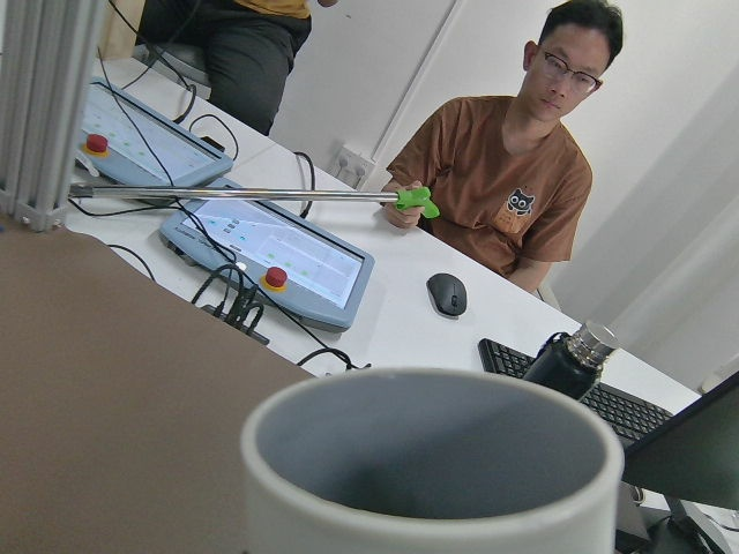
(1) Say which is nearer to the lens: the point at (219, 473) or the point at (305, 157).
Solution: The point at (219, 473)
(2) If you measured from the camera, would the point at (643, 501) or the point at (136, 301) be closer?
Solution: The point at (136, 301)
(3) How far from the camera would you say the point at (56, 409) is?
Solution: 0.390 meters
